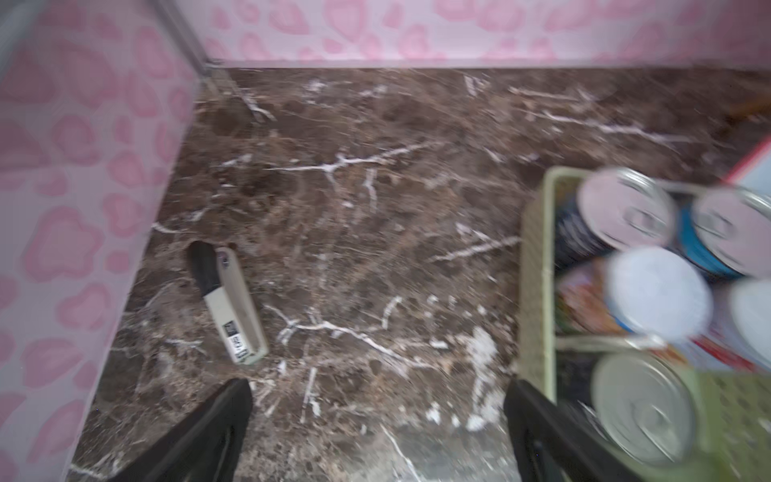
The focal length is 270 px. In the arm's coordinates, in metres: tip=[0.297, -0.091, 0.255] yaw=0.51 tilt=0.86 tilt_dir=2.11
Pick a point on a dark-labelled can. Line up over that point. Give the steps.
Dark-labelled can: pixel (627, 395)
Going straight down, the gripper lands at: (385, 368)
Offset right in the picture ≈ 0.189 m
Offset up in the picture ≈ -0.016 m
Picture right, in the arm's axes = (cos(yaw), sin(yaw)) = (cos(0.51), sin(0.51)) = (0.873, 0.488)
Picture up, in the arm's axes = (-sin(yaw), cos(yaw)) = (-0.488, 0.873)
Move = offset right · picture right + offset up · picture up = 0.189 · (0.873, 0.488) + (-0.016) · (-0.488, 0.873) = (0.173, 0.078) m
Target = tip + move = (0.297, -0.091) + (0.173, 0.078) = (0.470, -0.013) m
Length of the move = √(0.173² + 0.078²) = 0.190 m
Lined up before moving (within 0.02 m)? 0.190 ≥ 0.02, so no
